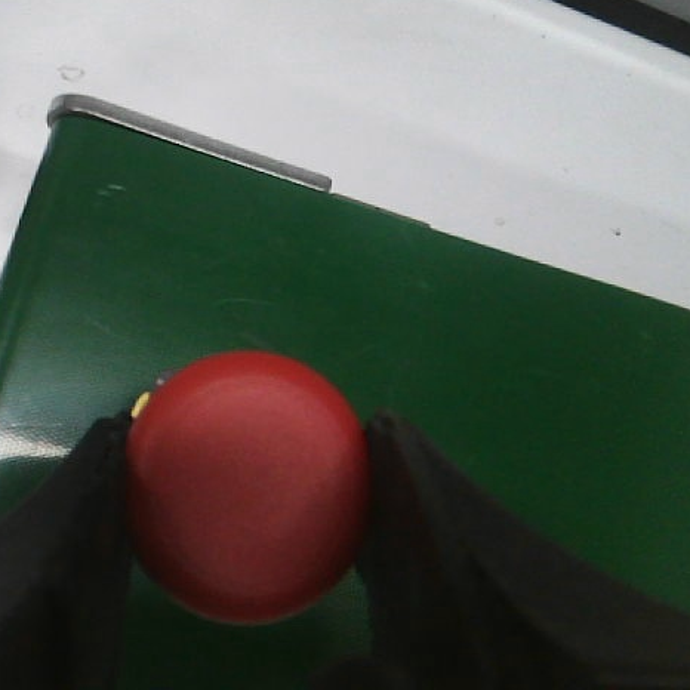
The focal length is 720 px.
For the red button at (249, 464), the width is 3.8 centimeters.
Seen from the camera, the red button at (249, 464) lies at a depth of 11.3 centimeters.
